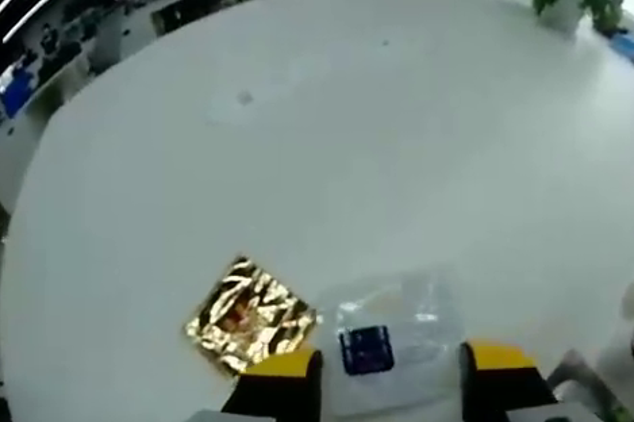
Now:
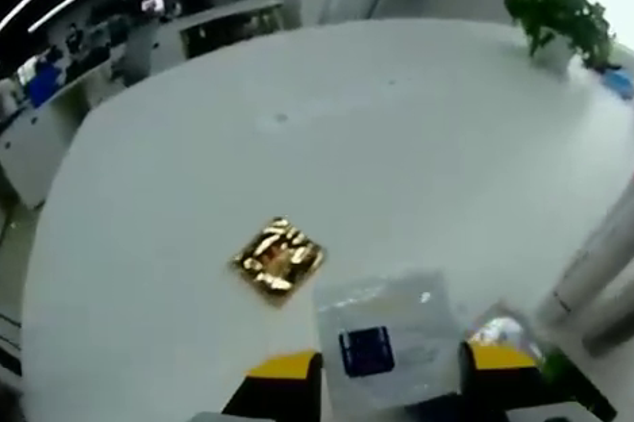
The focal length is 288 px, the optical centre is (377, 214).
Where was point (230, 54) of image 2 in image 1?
[195, 29]
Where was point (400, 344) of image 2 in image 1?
moved
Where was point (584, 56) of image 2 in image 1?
[594, 17]
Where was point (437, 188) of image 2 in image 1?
[467, 189]
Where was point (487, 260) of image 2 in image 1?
[543, 298]
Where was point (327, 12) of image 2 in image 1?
out of view
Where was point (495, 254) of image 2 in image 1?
[552, 288]
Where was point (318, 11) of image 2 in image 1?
out of view
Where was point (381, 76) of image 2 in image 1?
[373, 35]
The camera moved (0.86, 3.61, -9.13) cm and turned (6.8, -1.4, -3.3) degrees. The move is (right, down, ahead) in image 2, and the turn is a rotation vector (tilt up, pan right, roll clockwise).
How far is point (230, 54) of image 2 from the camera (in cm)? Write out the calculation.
Same point in image 1: (195, 29)
Lens distortion: too large to triangulate
Estimated depth: about 61.7 cm
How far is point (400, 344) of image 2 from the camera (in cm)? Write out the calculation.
Same point in image 1: it moved, so can't triangulate
Estimated depth: about 11.5 cm
